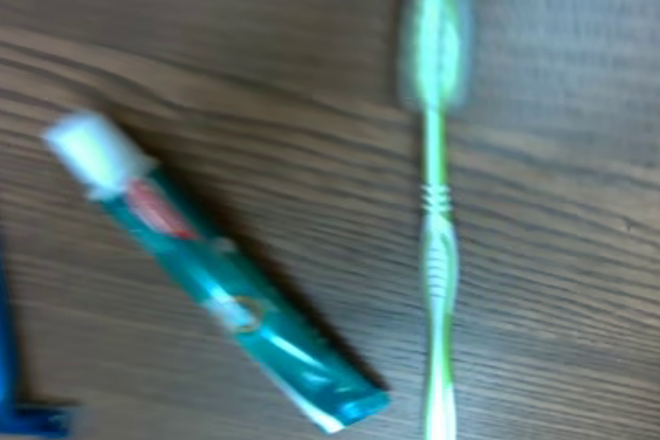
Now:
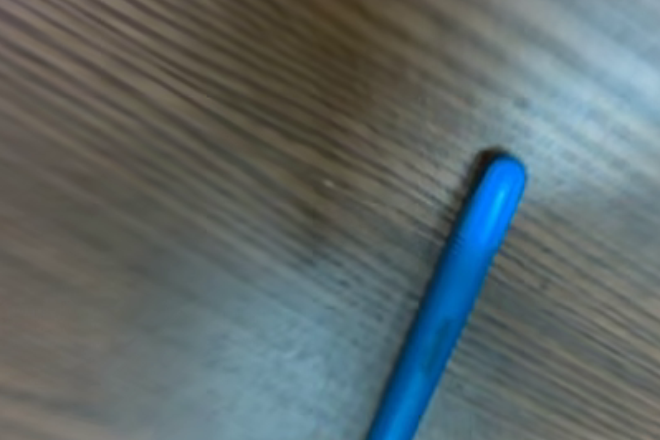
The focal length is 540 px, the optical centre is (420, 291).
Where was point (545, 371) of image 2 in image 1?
[89, 289]
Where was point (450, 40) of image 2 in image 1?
out of view
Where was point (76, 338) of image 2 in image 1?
out of view
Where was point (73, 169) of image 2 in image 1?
out of view
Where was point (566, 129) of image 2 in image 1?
out of view
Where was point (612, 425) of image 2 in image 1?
[159, 315]
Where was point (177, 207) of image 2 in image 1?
out of view
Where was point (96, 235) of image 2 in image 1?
out of view
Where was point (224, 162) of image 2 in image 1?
out of view
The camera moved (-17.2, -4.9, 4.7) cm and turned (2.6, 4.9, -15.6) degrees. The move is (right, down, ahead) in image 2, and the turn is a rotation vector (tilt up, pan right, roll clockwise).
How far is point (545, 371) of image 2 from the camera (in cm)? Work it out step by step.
Match in image 1: (89, 289)
Lens distortion: small
With the camera's turn undone = (89, 289) rotated by (-2.6, -4.9, 15.6) degrees = (34, 213)
Disparity in x = 34 - 545 = -511 px
Pixels from centre = 34 - 420 = -386 px
Depth = (focal length * move right - pixels from centre * move ahead) / disparity = (540 * (-17.2) - (-386) * 4.7) / (-511) = (-9288 - (-1814.2)) / (-511) = -7473.8 / (-511) = 14.6 cm
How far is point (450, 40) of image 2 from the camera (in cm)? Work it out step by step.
Match in image 1: out of view, so can't triangulate
Depth by eye ≈ 11.5 cm
